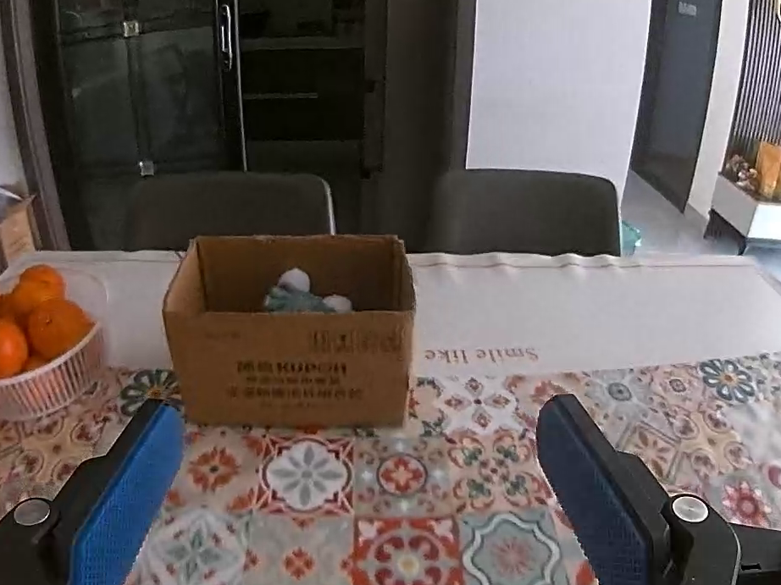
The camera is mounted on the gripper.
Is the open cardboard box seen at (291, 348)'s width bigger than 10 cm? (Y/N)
Y

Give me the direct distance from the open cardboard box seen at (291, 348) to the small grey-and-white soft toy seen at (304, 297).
105 mm

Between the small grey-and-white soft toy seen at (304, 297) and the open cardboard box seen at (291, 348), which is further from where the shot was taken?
the small grey-and-white soft toy

